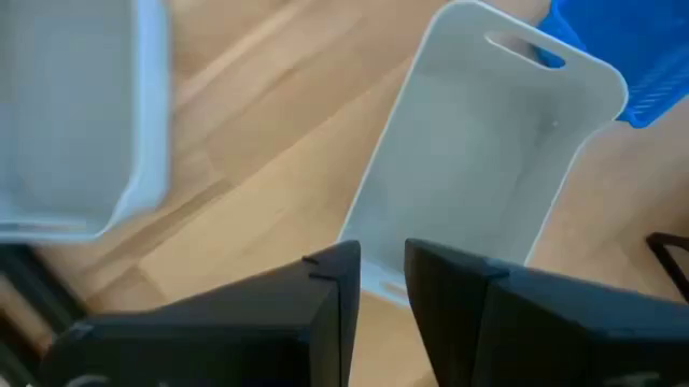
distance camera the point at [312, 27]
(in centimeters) 27.8
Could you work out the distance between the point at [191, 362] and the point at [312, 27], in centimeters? 28.7
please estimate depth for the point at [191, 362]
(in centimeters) 3.5
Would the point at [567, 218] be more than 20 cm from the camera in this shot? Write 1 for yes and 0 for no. 1
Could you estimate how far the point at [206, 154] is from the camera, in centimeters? 27.7
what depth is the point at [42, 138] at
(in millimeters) 261
